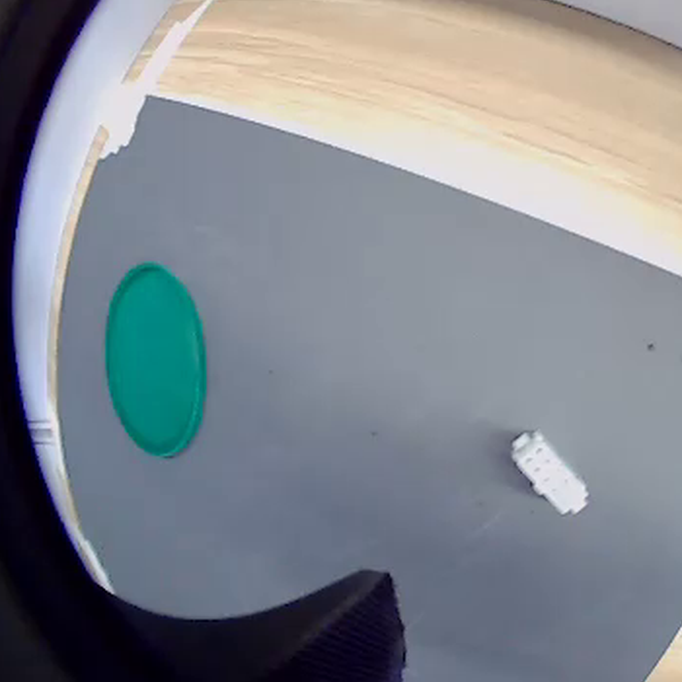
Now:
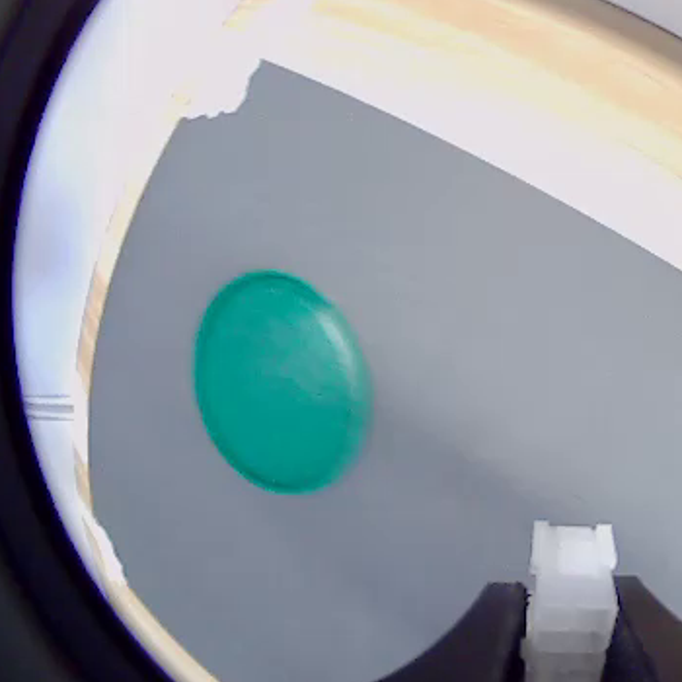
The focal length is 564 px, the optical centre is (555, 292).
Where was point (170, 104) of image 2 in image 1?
[91, 150]
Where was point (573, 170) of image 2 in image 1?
[357, 119]
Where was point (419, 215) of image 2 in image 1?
[239, 189]
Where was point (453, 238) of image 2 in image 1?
[262, 203]
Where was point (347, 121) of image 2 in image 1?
[194, 128]
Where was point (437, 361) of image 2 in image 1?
[256, 313]
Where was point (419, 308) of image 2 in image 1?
[241, 269]
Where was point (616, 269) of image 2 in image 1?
[397, 200]
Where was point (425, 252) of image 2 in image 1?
[243, 219]
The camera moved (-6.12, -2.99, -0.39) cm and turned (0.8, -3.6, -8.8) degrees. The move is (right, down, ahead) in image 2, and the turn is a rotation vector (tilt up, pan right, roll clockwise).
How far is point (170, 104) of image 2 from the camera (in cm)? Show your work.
Same point in image 1: (91, 150)
Lens distortion: too large to triangulate
Depth ~ 20.0 cm
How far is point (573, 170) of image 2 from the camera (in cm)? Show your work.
Same point in image 1: (357, 119)
Lens distortion: too large to triangulate
Depth ~ 20.4 cm
